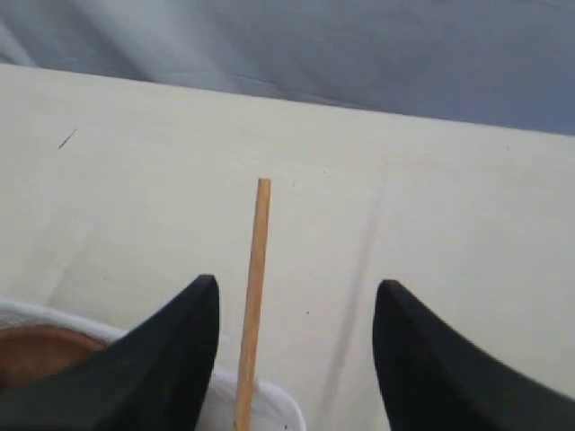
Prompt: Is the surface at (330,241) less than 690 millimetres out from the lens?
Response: yes

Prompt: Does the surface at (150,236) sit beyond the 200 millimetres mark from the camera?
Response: yes

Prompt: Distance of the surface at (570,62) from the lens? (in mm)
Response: 498 millimetres

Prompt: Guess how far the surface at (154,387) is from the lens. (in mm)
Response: 68 millimetres

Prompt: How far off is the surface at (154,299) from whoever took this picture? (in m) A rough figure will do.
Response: 0.29 metres

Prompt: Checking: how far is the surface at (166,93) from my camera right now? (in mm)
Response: 373 millimetres

